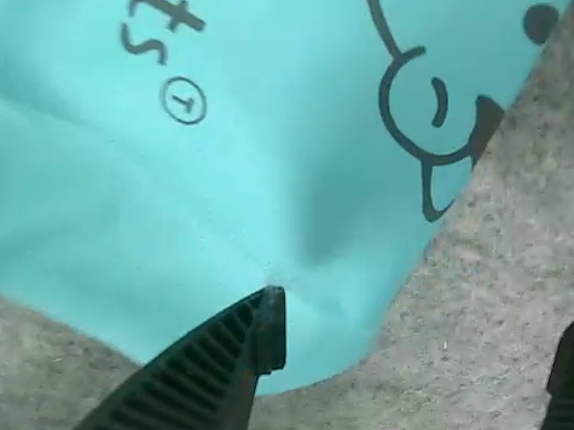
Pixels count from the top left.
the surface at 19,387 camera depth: 8.0 inches.
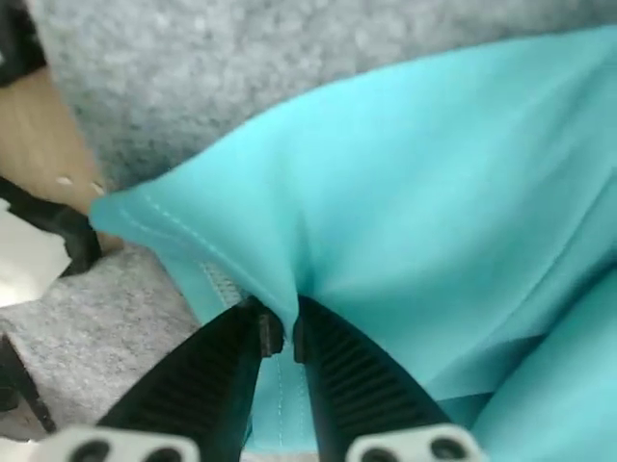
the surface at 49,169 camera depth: 4.2 inches.
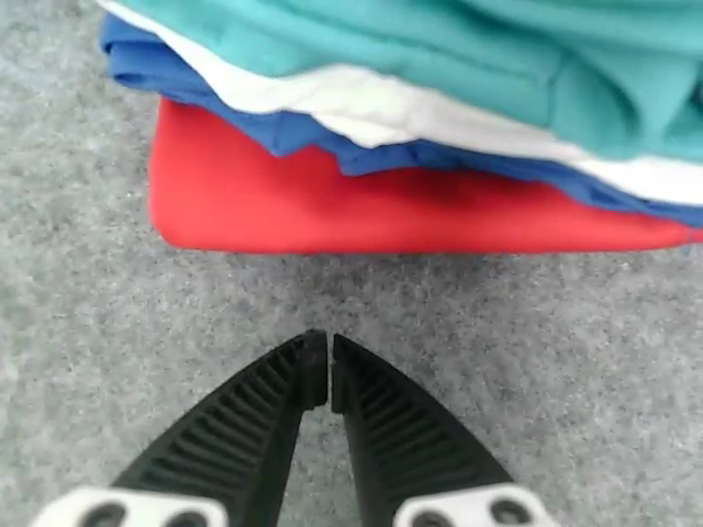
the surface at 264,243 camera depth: 4.5 inches.
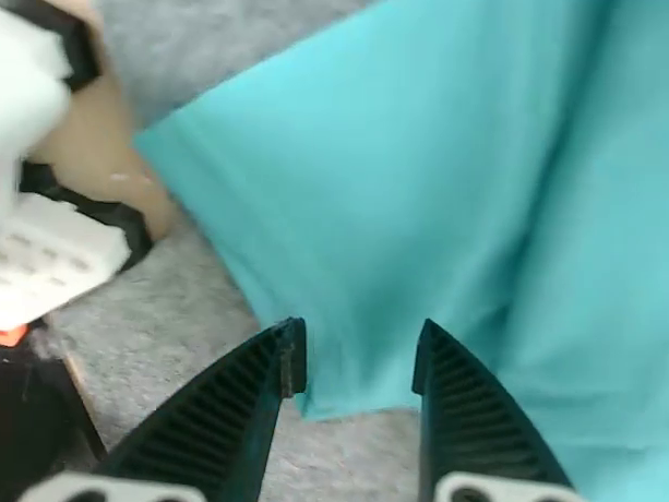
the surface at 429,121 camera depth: 5.0 inches.
